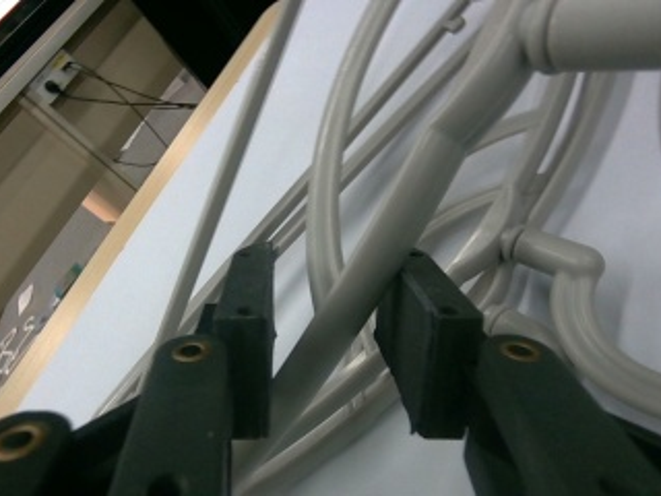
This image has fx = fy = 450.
Input: Estimate how far from the lens the point at x=643, y=263 is. A rough figure will do.
Output: 6 inches.
Input: Of the point at x=498, y=133 and the point at x=52, y=368, which lies nearer to the camera?
Output: The point at x=498, y=133.
Input: How far does the point at x=567, y=368 lie from the point of view of this shot? A rough figure will do.
Output: 3 inches.
Input: Compare the point at x=296, y=447 with the point at x=284, y=184: which one is closer to the camera?
Output: The point at x=296, y=447.
Input: How far is the point at x=284, y=184 to the point at x=643, y=263? A rough figure will do.
Output: 8 inches.
Input: How far away does the point at x=453, y=319 sit from the point where this was shot? A rough figure will do.
Output: 3 inches.
Input: How much distance lies between the point at x=567, y=368 and the point at x=52, y=368, point to point? A rough figure will do.
Output: 14 inches.
